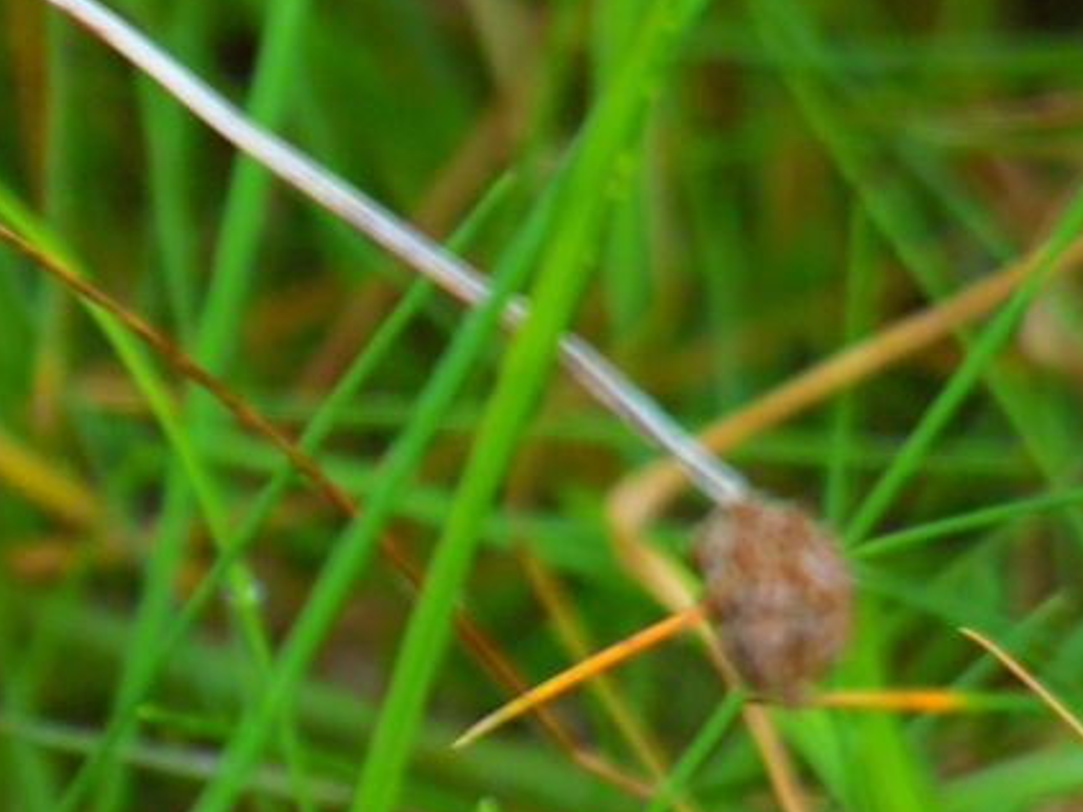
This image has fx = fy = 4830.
How wide is the seed head at [774, 592], for grasping purposes? Give it in cm. Format: JSON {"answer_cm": 1.0}
